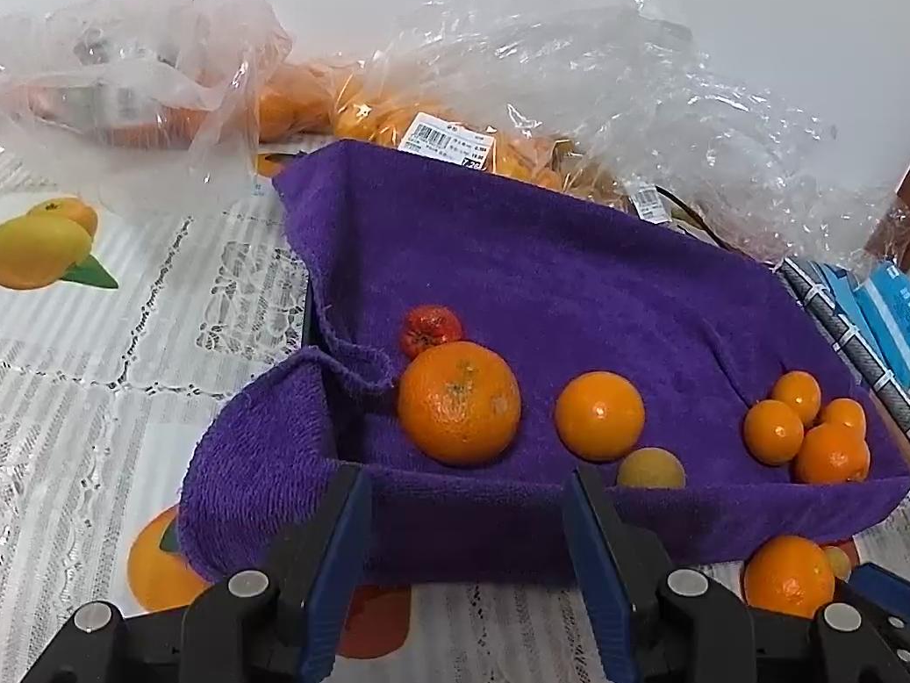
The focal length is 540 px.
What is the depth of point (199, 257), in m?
0.22
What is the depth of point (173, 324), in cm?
18.5
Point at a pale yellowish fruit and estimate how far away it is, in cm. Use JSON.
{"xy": [649, 470], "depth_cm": 18.0}
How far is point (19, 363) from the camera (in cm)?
14.4
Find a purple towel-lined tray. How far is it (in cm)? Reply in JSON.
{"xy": [564, 279], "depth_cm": 30.2}
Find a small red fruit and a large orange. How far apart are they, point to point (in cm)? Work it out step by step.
Small red fruit: pixel (430, 329), depth ~ 20.2 cm
Large orange: pixel (459, 404), depth ~ 16.5 cm
Gap in the image plane ~ 2.6 cm
Depth gap = 20.2 - 16.5 = 3.7 cm
Distance = sqrt(gap in the image plane**2 + depth gap**2) = sqrt(2.6**2 + 3.7**2) = 4.5 cm
